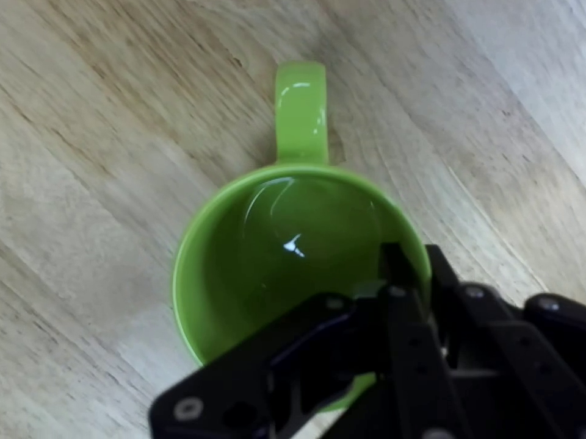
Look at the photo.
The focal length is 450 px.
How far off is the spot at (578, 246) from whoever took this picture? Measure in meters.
0.242 meters
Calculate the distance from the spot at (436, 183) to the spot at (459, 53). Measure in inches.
2.7 inches
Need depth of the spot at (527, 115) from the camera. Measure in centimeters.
23.4 centimeters
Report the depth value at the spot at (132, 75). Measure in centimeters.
23.5 centimeters
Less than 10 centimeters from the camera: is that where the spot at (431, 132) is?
no
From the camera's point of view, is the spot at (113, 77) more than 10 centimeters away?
yes
